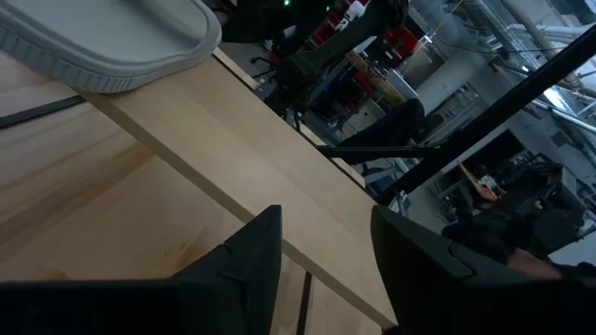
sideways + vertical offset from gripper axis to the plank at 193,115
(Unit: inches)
Left by 4.0 in, up by 0.4 in
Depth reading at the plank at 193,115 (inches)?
10.2 in
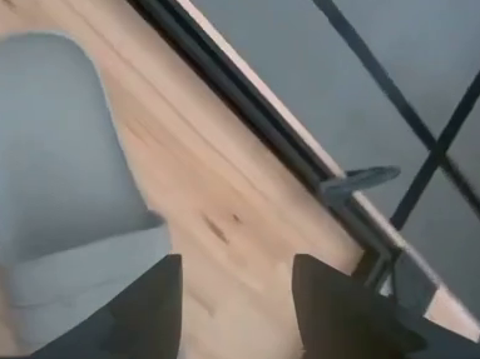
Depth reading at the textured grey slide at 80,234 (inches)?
9.6 in
